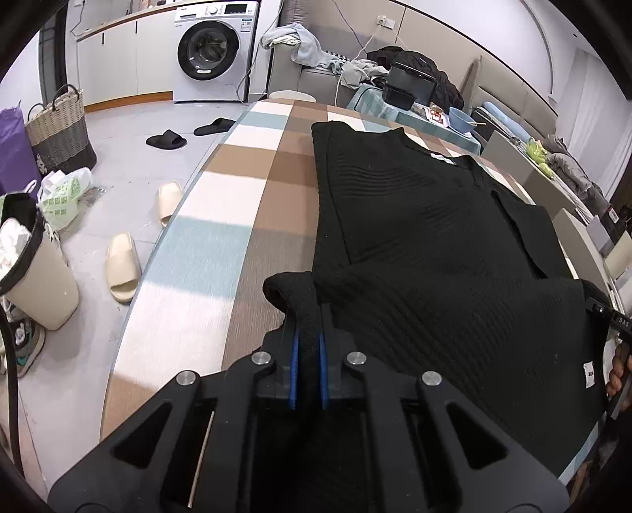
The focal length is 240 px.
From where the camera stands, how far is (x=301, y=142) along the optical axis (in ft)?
1.058

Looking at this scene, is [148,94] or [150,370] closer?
[150,370]

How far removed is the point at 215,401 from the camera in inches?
2.50

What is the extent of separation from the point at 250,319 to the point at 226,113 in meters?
1.880

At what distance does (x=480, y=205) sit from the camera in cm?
31.7

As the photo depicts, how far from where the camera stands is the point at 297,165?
28.0 centimetres

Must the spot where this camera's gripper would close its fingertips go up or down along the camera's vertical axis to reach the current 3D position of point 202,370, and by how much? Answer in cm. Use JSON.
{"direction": "down", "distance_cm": 4.0}

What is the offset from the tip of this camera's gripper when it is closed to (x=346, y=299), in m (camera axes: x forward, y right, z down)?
(0.025, 0.025, -0.002)

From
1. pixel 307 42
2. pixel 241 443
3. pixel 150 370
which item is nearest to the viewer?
pixel 241 443

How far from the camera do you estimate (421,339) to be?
144mm

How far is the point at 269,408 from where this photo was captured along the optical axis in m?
0.064

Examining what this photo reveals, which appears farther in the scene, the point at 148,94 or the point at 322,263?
the point at 148,94

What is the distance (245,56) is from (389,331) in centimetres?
212.2

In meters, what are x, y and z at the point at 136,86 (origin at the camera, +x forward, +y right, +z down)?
(1.498, -1.661, -1.578)

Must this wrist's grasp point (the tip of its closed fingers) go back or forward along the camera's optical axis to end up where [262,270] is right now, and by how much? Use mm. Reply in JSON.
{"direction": "forward", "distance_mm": 49}

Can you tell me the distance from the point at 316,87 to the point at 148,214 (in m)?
1.400

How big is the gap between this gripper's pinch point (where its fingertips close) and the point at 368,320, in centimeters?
4.3

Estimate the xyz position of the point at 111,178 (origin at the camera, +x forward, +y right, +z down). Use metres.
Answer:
(0.951, -1.062, -0.381)

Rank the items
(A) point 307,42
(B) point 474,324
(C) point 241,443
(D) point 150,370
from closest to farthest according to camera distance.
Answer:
(C) point 241,443 → (D) point 150,370 → (B) point 474,324 → (A) point 307,42

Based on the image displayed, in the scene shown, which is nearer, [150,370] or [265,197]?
[150,370]

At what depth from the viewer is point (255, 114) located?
371 mm

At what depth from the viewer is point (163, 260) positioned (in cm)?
16.8

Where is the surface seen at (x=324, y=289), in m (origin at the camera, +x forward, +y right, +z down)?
(0.157, 0.010, 0.026)

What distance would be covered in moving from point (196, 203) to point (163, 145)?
1.345m

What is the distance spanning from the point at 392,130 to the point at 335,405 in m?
0.488

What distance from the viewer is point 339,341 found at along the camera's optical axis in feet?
0.298
